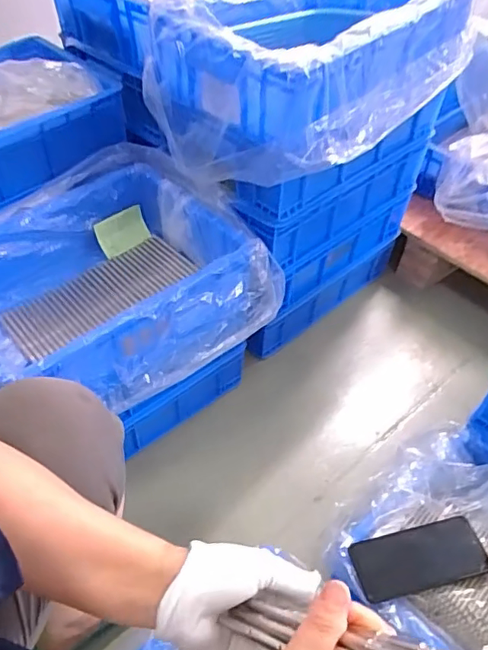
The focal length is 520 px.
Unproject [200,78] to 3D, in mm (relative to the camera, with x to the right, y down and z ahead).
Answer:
(-64, -331, 782)

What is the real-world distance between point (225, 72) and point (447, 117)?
78.9 cm

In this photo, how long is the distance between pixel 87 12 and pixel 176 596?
991mm

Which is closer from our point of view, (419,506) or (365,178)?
(419,506)

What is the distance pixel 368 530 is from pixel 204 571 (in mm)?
429

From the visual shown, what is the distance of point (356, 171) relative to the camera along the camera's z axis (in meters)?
0.922

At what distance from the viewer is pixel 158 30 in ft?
2.620

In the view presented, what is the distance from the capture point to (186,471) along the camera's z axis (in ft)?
2.937

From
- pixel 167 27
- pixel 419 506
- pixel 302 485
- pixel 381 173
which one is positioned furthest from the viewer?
pixel 381 173

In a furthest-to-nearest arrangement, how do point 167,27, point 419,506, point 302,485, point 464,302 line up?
1. point 464,302
2. point 302,485
3. point 167,27
4. point 419,506

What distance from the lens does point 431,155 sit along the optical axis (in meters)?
1.200

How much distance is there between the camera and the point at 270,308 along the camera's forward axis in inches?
33.04

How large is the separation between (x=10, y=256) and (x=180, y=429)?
0.420 meters

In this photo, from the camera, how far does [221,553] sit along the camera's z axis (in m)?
0.340

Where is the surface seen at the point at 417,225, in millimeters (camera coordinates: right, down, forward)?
(364, -199, 1199)

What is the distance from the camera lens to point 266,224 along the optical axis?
0.848 metres

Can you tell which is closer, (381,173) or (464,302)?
(381,173)

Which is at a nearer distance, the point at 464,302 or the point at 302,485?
the point at 302,485

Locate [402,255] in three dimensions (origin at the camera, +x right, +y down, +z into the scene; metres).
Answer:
(0.342, -0.141, 1.221)

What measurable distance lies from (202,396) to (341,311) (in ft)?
1.269

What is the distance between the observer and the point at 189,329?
758 millimetres

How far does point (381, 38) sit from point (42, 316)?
599mm

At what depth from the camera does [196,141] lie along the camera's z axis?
0.849m
